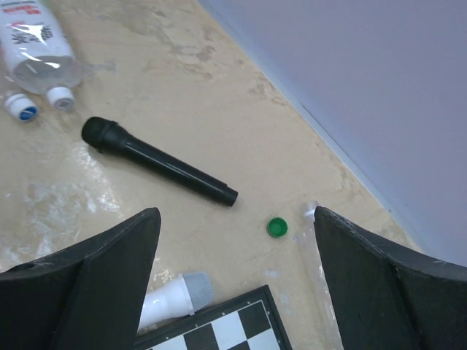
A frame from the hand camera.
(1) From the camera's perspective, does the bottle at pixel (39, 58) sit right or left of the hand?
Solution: left
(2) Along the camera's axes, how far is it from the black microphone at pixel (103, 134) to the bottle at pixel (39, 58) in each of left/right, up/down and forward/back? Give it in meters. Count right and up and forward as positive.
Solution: [-0.081, 0.099, -0.007]
